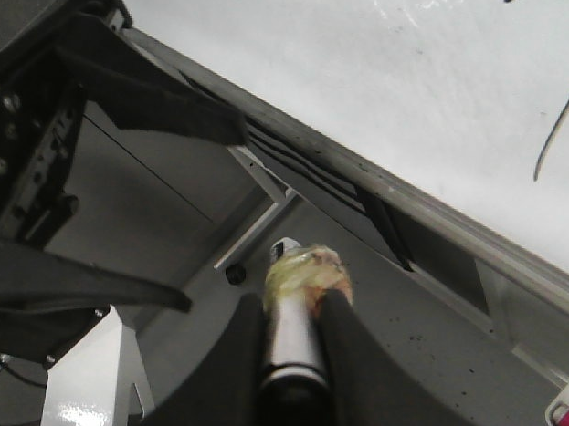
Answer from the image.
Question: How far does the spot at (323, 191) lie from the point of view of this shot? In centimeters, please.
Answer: 62.3 cm.

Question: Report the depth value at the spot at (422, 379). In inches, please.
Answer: 40.2 in.

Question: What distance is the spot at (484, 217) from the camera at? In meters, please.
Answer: 0.247 m.

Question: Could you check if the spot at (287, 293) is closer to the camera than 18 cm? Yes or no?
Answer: Yes.

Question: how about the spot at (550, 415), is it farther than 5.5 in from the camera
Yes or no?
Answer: Yes.

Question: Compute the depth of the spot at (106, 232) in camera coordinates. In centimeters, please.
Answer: 117.2 cm.

